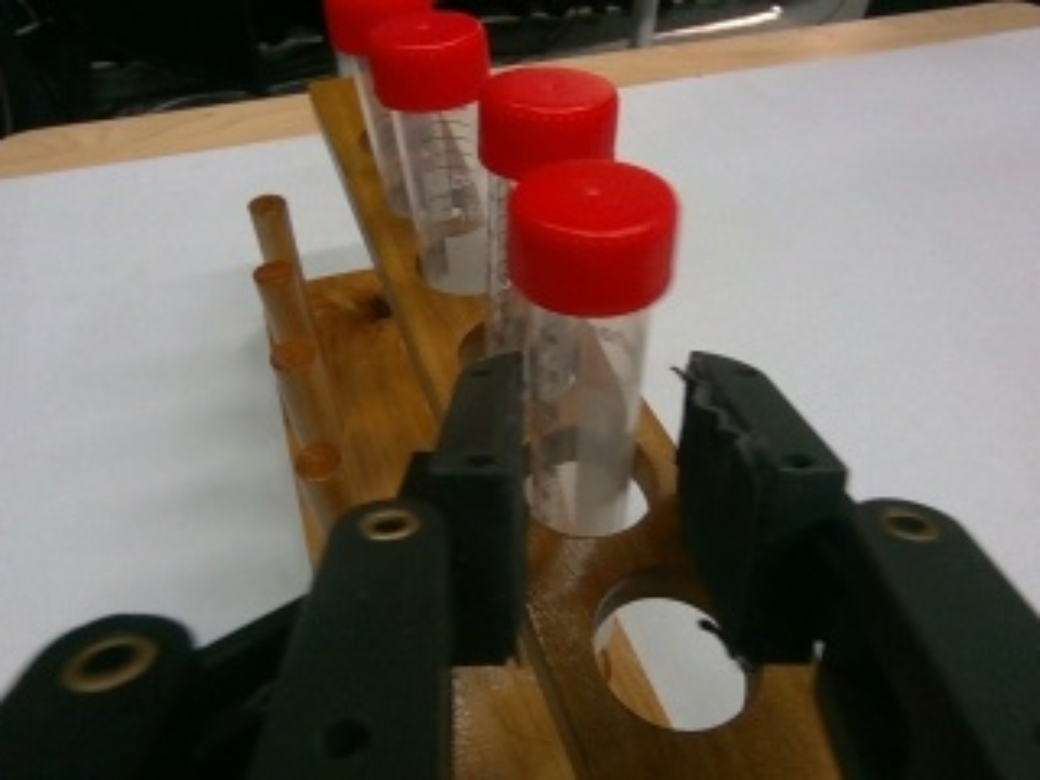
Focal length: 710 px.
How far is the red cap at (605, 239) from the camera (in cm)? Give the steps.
Actual span ≈ 1.8 cm
Edges: (508, 231), (673, 245)
Span in the image = √((673 − 508)² + (245 − 231)²) = 166 px
Distance from the camera = focal length × actual span / span in the image = 710 × 1.8 / 166 = 7.7 cm
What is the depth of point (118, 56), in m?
1.677
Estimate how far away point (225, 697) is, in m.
0.062
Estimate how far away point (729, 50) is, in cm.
51.4
